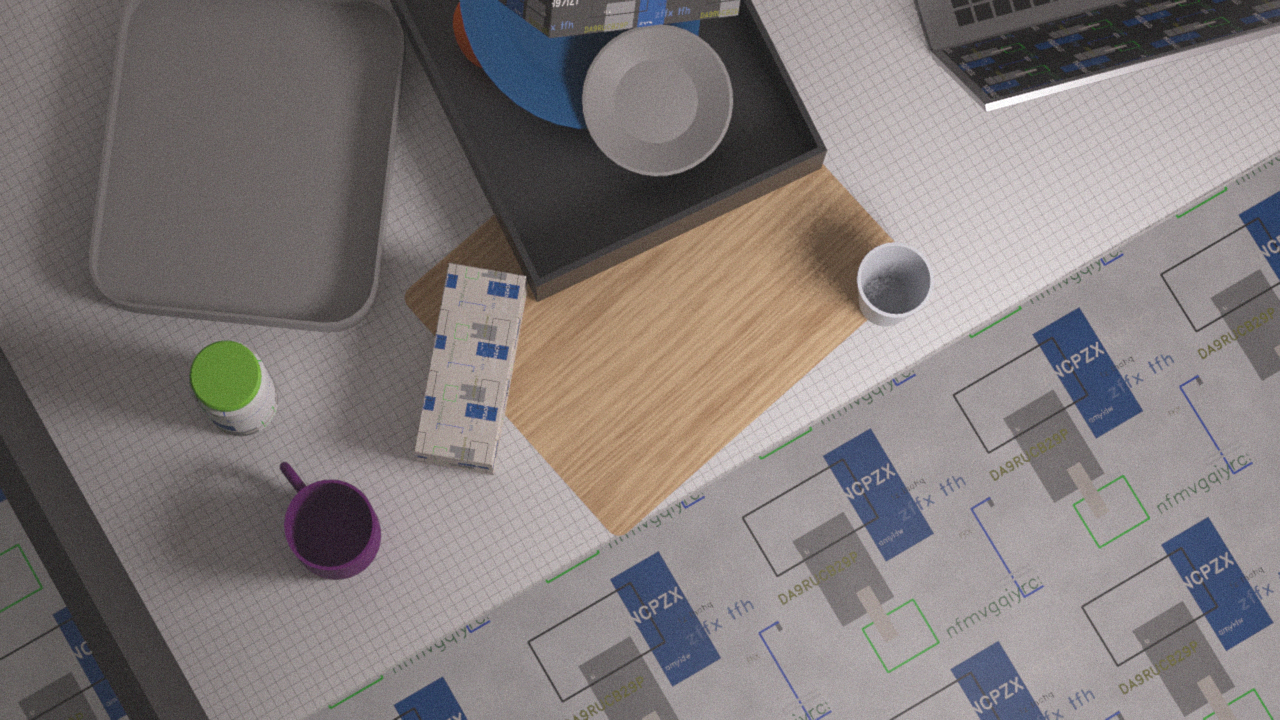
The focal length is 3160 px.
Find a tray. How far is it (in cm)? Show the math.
Location: (249, 160)
Endpoints: (104, 139), (392, 172)
Size in pixels = √((392 − 104)² + (172 − 139)²) = 290 px
Physical size ≈ 27.5 cm
Depth = focal length × physical size / size in pixels = 3160 × 27.5 / 290 = 299.7 cm
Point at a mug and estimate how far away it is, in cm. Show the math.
Location: (331, 527)
Endpoints: (328, 479), (336, 579)
Size in pixels = √((336 − 328)² + (579 − 479)²) = 100 px
Physical size ≈ 9.5 cm
Depth = focal length × physical size / size in pixels = 3160 × 9.5 / 100 = 300.2 cm
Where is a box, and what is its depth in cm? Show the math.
Location: (471, 369)
Endpoints: (453, 467), (488, 270)
Size in pixels = √((488 − 453)² + (467 − 270)²) = 200 px
Physical size ≈ 18.5 cm
Depth = focal length × physical size / size in pixels = 3160 × 18.5 / 200 = 292.3 cm
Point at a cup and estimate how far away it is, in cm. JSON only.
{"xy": [893, 283], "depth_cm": 299.5}
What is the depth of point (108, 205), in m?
2.993
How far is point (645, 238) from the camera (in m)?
2.937
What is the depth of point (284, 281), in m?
2.984
